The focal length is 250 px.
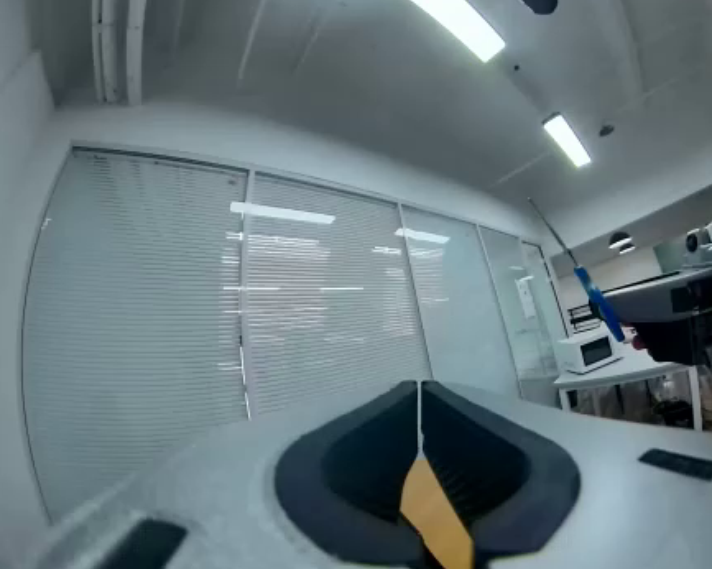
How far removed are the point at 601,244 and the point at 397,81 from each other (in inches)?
172.30

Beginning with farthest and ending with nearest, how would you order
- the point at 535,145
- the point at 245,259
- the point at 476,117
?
1. the point at 535,145
2. the point at 476,117
3. the point at 245,259

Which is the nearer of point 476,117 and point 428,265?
point 428,265

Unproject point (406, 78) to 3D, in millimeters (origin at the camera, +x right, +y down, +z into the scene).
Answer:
(372, -1885, 1801)

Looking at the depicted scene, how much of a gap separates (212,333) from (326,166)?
4.058 feet

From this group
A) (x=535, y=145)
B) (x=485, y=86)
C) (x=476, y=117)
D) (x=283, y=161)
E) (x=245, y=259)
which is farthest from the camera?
(x=535, y=145)

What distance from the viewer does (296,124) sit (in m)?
1.610

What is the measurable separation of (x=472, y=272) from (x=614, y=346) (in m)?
1.349

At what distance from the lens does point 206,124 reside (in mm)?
1289

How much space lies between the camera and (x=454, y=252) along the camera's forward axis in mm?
2056

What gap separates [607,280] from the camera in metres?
4.594

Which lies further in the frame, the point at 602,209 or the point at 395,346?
the point at 602,209

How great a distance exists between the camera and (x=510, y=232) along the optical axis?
273.9 centimetres

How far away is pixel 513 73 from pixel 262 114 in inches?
97.56

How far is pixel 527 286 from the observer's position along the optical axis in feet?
8.508

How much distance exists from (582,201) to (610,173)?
27.75 inches

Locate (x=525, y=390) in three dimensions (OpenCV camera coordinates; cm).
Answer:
(159.3, 109.6, 198.2)

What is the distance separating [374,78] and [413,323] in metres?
2.140

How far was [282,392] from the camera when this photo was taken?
3.826ft

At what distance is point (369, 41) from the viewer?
1511mm

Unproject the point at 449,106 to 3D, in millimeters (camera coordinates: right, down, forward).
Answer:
(886, -1852, 2051)

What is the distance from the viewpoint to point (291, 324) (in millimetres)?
1283

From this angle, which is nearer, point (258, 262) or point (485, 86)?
point (258, 262)
